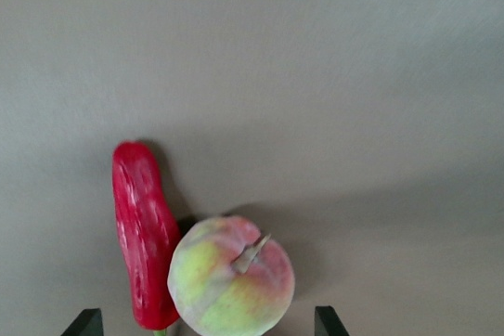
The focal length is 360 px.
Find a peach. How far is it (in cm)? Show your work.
Location: (232, 277)
Opposite edges: (182, 240), (276, 322)
Size in pixels = sqrt((276 - 182)^2 + (322 - 240)^2) = 125 px
Actual size ≈ 7.8 cm
Depth = focal length * actual size / size in pixels = 360 * 7.8 / 125 = 22.5 cm
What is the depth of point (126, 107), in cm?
25.9
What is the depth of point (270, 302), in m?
0.22
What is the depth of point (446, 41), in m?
0.21
